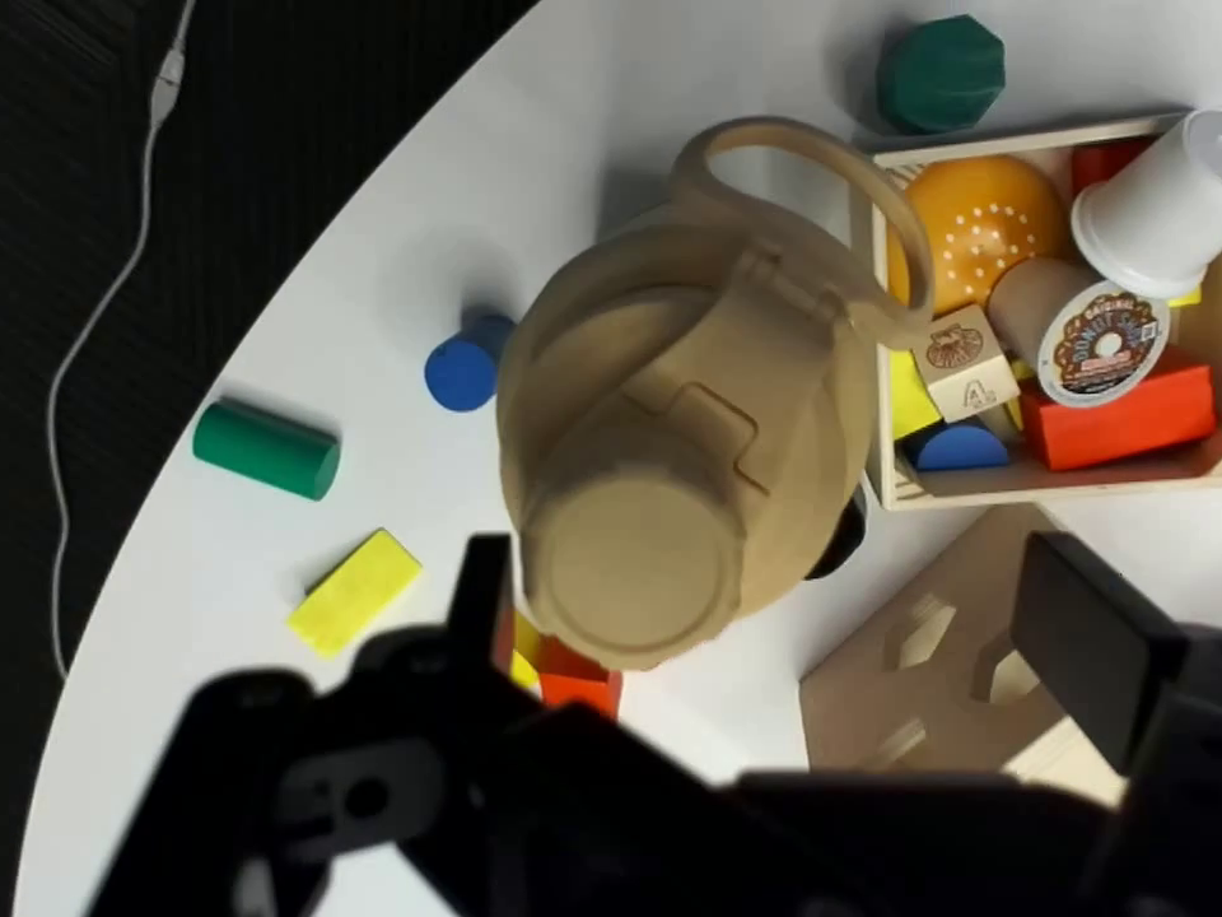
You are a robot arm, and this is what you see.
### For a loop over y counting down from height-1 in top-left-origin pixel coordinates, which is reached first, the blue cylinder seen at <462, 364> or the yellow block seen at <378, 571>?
The yellow block.

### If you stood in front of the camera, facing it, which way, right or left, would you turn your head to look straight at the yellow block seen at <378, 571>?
Right.

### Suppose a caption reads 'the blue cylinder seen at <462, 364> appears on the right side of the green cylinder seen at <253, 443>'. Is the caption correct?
Yes.

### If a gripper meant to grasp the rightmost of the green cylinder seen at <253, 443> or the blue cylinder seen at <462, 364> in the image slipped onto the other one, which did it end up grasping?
The green cylinder.

